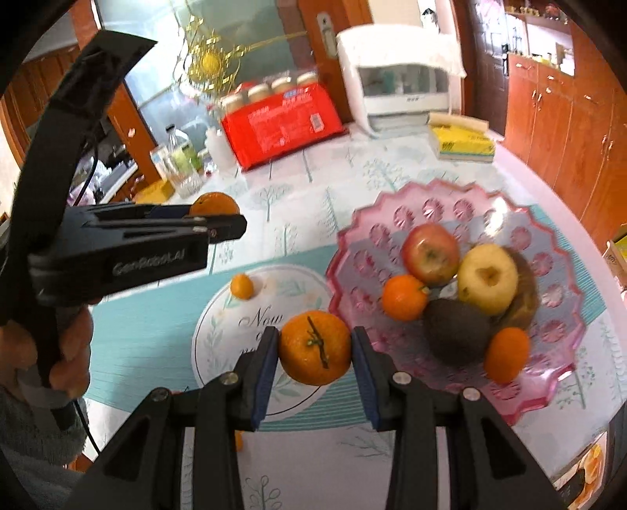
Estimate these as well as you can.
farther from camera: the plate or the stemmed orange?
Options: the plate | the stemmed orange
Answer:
the plate
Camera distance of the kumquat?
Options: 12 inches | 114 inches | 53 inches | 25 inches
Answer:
12 inches
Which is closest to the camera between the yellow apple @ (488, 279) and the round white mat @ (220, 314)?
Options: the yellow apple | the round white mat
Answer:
the yellow apple
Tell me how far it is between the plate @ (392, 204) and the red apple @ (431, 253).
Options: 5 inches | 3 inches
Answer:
3 inches
